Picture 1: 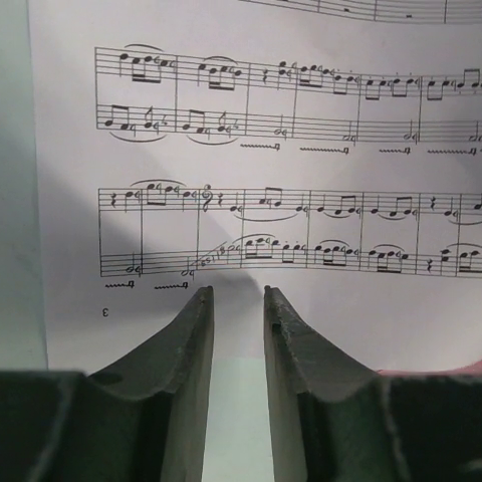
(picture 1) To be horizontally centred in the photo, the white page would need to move left.
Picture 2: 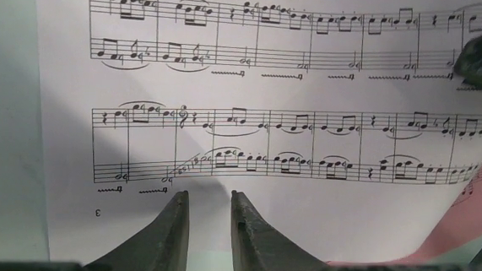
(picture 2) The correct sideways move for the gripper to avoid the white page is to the left.
